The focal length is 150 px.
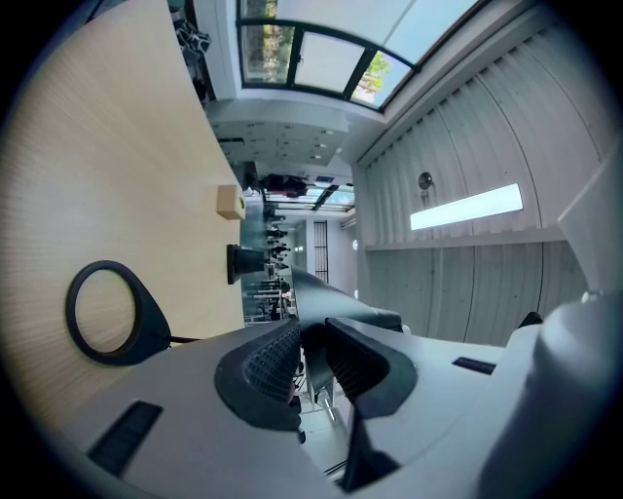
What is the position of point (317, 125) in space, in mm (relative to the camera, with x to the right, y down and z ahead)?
(51, -1478, 1486)

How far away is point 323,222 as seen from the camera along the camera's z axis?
463.1cm

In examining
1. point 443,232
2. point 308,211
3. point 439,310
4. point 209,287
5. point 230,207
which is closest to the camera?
point 209,287

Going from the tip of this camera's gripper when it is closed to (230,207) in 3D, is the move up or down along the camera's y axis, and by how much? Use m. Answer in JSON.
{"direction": "up", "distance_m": 0.212}

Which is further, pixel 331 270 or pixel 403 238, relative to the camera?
pixel 331 270

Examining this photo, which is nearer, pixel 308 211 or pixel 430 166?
pixel 430 166

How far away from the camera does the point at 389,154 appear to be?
7.247ft

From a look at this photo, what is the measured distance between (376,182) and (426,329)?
2.676m

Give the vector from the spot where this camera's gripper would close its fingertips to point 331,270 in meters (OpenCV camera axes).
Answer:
(0.558, 0.672, 4.521)

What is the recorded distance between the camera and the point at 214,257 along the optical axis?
507 mm

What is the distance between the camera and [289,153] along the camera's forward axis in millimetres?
1998

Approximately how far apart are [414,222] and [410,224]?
51.7 cm

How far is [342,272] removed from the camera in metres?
4.708

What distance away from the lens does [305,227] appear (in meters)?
4.539

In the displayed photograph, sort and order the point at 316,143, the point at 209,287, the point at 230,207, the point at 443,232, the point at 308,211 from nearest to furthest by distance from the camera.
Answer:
the point at 209,287, the point at 230,207, the point at 443,232, the point at 316,143, the point at 308,211

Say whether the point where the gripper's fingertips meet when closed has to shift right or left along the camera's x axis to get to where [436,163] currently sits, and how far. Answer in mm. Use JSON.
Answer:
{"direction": "right", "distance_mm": 1544}

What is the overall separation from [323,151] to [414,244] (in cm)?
182.6

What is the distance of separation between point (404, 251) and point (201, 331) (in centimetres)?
246.9

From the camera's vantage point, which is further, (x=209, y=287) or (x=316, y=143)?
(x=316, y=143)

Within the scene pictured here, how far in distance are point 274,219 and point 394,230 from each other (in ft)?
10.785

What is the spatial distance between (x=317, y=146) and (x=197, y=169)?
1997mm

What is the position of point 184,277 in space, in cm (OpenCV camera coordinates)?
(-33.7, 7.8, 31.0)

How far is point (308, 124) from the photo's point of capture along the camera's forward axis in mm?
1459

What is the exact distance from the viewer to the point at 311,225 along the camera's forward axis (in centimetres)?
454.1

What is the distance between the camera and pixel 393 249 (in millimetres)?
2323

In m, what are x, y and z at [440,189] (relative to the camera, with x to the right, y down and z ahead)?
(1.553, -0.712, 1.415)

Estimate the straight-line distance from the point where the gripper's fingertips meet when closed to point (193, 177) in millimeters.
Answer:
489
